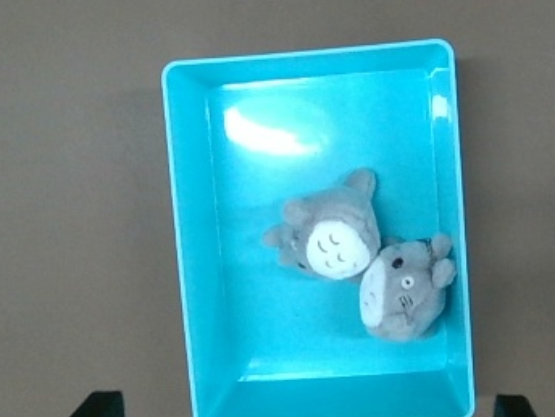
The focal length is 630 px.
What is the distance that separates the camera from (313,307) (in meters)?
0.632

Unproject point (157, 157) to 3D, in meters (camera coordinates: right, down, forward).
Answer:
(-0.118, -0.051, 0.638)

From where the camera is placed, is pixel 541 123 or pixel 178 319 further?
pixel 178 319

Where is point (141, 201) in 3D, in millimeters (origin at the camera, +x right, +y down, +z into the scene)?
(-134, -8, 645)

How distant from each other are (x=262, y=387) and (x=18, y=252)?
282 millimetres

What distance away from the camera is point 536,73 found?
0.577 m

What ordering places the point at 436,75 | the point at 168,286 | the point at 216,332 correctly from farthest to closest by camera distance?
the point at 168,286
the point at 216,332
the point at 436,75

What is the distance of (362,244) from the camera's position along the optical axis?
0.554 m

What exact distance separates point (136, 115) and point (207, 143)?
0.079 metres

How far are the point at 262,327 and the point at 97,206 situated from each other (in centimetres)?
20.5

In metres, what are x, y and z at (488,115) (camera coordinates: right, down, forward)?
(0.205, -0.090, 0.588)

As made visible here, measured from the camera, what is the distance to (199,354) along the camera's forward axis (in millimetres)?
566

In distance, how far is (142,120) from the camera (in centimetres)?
63.7

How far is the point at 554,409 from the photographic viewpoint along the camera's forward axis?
60.5 centimetres

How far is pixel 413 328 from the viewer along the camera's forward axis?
54.3 cm

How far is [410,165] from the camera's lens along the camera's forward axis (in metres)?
0.604

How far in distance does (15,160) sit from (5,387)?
0.234 m

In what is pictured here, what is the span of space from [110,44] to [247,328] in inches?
12.34

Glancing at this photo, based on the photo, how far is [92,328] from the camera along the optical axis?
2.180 ft

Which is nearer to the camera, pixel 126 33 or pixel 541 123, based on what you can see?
pixel 541 123

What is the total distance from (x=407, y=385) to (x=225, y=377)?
6.98 inches

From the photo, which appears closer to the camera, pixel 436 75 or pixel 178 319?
pixel 436 75

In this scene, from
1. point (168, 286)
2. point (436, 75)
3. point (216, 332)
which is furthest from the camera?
point (168, 286)
